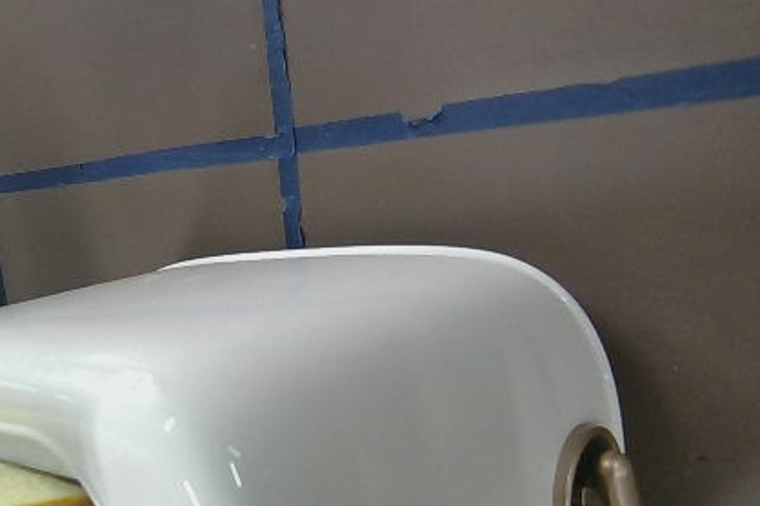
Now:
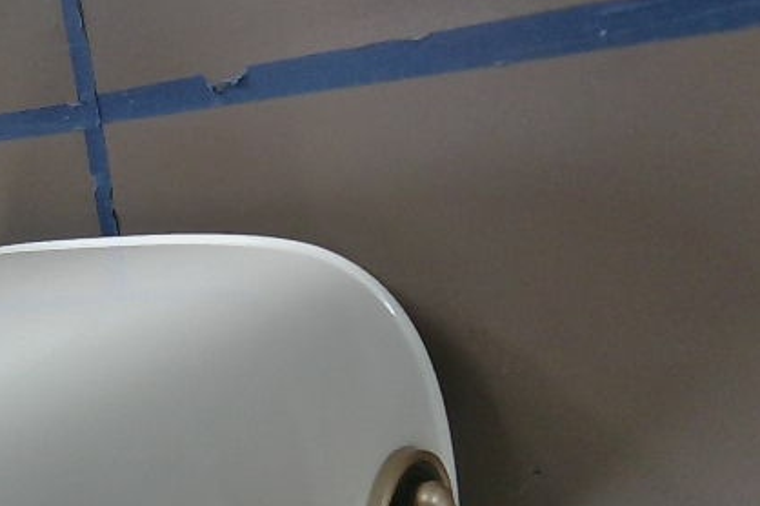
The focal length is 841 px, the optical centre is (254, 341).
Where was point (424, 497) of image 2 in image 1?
[606, 463]
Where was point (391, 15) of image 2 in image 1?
[583, 63]
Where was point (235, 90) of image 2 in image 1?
[429, 124]
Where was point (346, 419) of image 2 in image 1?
[548, 397]
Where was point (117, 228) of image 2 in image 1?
[302, 243]
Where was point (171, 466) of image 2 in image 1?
[429, 416]
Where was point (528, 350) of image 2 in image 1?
[697, 349]
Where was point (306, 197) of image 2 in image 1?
[491, 216]
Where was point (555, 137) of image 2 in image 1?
[731, 165]
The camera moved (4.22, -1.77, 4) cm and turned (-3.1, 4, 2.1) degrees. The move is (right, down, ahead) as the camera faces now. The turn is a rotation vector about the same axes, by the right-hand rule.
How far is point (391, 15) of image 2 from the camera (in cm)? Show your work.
Same point in image 1: (583, 63)
Lens distortion: small
With the camera's turn undone = (583, 63) rotated by (3.1, -4, -2.1) degrees = (512, 8)
Disparity in x = 512 - 391 = 121 px
Pixels from centre = 512 - 254 = 258 px
Depth = (focal length * move right - pixels from centre * move ahead) / disparity = (841 * 4.22 - 258 * 4) / 121 = (3549.02 - 1032) / 121 = 2517.02 / 121 = 20.8 cm
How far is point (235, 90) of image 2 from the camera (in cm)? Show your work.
Same point in image 1: (429, 124)
Lens distortion: small
With the camera's turn undone = (429, 124) rotated by (3.1, -4, -2.1) degrees = (362, 72)
Disparity in x = 362 - 235 = 127 px
Pixels from centre = 362 - 254 = 108 px
Depth = (focal length * move right - pixels from centre * move ahead) / disparity = (841 * 4.22 - 108 * 4) / 127 = (3549.02 - 432) / 127 = 3117.02 / 127 = 24.5 cm
